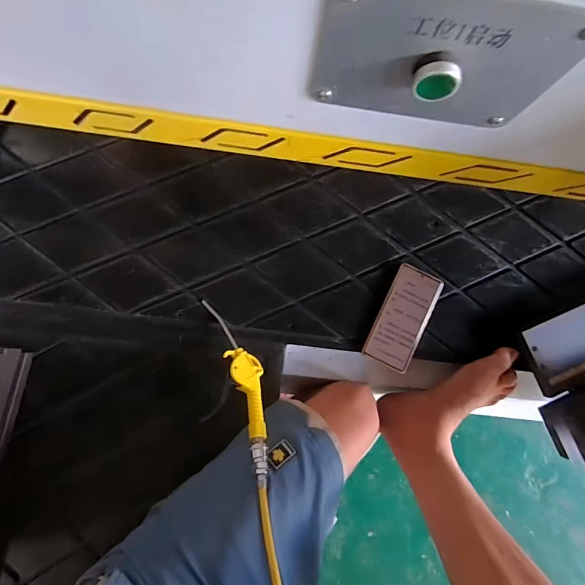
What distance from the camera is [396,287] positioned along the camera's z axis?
1.901 ft

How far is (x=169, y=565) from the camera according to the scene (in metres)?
0.38

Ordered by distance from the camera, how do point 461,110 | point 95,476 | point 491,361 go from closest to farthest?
point 461,110
point 95,476
point 491,361

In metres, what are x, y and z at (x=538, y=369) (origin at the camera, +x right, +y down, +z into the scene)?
(0.378, 0.119, 0.561)

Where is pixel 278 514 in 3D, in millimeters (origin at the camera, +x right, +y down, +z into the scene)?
(-17, 264, 430)

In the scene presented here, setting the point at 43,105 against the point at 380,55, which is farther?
the point at 43,105

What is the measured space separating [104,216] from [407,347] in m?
0.53

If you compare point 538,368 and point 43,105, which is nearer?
point 43,105

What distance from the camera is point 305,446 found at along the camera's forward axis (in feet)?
1.55

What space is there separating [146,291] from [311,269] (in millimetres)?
265

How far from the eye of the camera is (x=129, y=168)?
1.874ft

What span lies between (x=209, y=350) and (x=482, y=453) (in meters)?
1.35

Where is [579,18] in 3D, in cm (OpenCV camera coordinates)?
(14.7, -14.1, 18.6)

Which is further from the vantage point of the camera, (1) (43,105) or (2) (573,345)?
(2) (573,345)

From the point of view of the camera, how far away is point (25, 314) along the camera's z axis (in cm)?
54.2

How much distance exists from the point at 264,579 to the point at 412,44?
517 millimetres

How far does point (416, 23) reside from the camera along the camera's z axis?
0.20 meters

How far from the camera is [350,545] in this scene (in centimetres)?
131.4

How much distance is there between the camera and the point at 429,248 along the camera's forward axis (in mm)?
605

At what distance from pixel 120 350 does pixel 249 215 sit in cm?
29.0

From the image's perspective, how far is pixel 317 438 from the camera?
0.48 meters

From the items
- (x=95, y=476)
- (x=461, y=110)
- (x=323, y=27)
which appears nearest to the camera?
(x=323, y=27)

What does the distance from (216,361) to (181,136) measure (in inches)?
12.81
